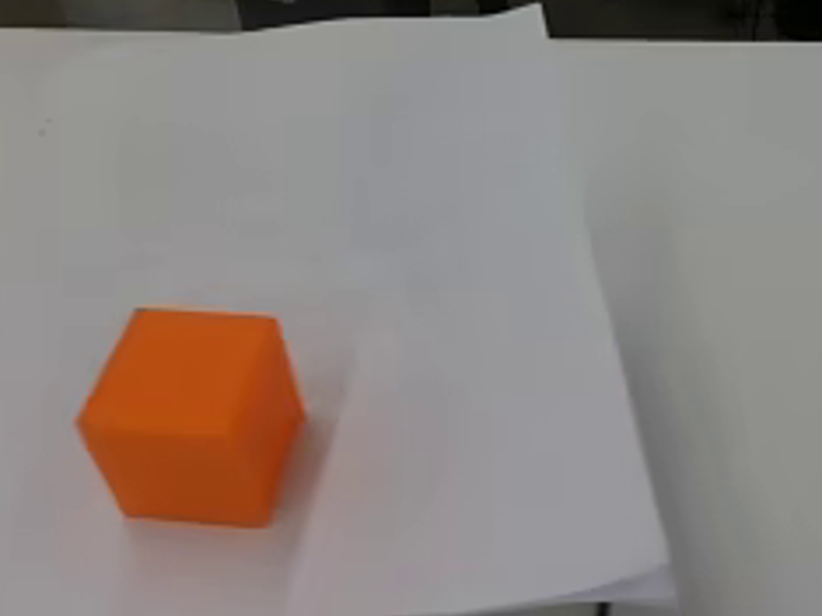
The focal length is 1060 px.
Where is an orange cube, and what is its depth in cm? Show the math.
Location: (194, 418)
Edges: (186, 521), (195, 314)
Span in pixels = sqrt((195 - 186)^2 + (521 - 314)^2) = 207 px
Physical span ≈ 5.5 cm
Depth = focal length * physical span / span in pixels = 1060 * 5.5 / 207 = 28.2 cm
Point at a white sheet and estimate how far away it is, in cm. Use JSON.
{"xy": [421, 306], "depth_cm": 34.6}
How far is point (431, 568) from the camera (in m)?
0.28
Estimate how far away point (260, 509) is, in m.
0.28
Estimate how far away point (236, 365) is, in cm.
27.8
